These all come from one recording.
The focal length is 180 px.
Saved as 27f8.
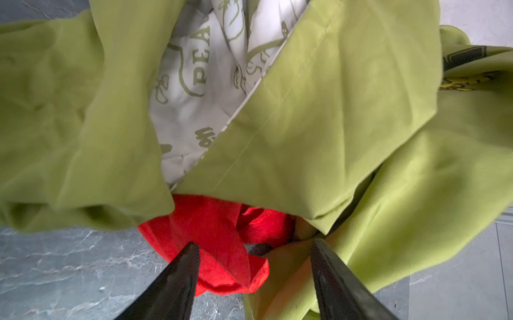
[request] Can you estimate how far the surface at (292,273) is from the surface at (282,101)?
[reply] 0.132 m
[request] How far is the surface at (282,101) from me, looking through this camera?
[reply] 0.088 m
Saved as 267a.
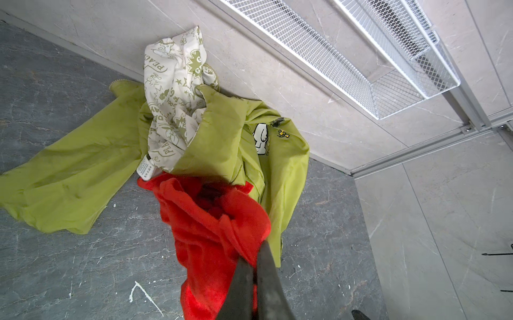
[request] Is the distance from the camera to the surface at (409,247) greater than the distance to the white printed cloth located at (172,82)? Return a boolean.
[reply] true
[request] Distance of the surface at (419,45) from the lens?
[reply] 0.351 m
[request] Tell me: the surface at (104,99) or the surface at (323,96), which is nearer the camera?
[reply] the surface at (104,99)
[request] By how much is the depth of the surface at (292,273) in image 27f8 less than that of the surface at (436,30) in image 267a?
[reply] 0.208 m
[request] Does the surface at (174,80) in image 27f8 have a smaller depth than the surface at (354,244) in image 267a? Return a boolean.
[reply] true
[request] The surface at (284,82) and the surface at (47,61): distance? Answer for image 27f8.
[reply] 0.123 m
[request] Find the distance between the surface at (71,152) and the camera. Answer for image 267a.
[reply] 0.286 m
